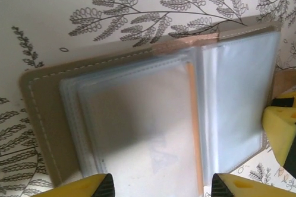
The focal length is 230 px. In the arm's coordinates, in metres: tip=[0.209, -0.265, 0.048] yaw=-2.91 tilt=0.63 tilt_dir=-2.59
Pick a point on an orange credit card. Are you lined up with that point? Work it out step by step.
Orange credit card: pixel (194, 125)
Going straight down, the gripper lands at: (131, 156)
Error right in the image ≈ 0.043 m
Error up in the image ≈ 0.006 m
Image right, in the arm's axes = (cos(yaw), sin(yaw)) = (cos(-2.91), sin(-2.91)) = (-0.973, -0.230)
Image up, in the arm's axes = (-sin(yaw), cos(yaw)) = (0.230, -0.973)
Move = error right × image right + error up × image up = 0.043 × (-0.973, -0.230) + 0.006 × (0.230, -0.973) = (-0.040, -0.016) m
Goal = tip + move = (0.209, -0.265) + (-0.040, -0.016) = (0.169, -0.281) m
Distance to move = √((-0.040)² + (-0.016)²) = 0.043 m
Lined up (within 0.02 m)? 0.043 ≥ 0.02, so no
